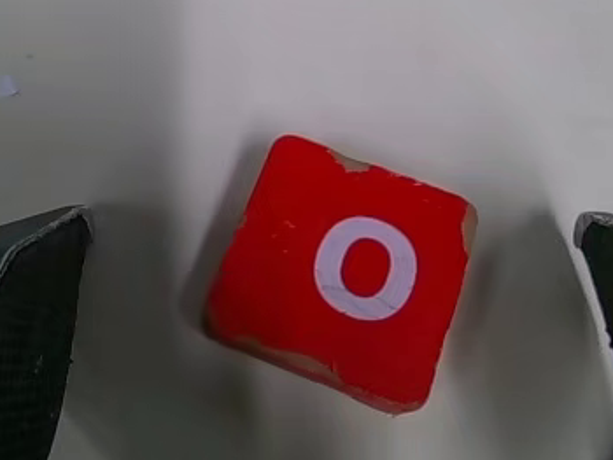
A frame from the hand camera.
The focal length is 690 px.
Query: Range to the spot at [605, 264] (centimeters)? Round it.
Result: 10 centimeters, roughly.
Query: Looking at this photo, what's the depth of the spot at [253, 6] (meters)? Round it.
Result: Roughly 0.12 meters from the viewpoint.
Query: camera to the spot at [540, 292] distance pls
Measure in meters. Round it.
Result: I'd estimate 0.11 meters.
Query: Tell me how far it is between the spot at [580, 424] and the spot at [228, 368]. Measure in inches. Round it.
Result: Best guess: 2 inches.
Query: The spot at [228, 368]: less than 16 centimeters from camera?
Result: yes
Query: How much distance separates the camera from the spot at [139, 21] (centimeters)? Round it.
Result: Its depth is about 11 centimeters.
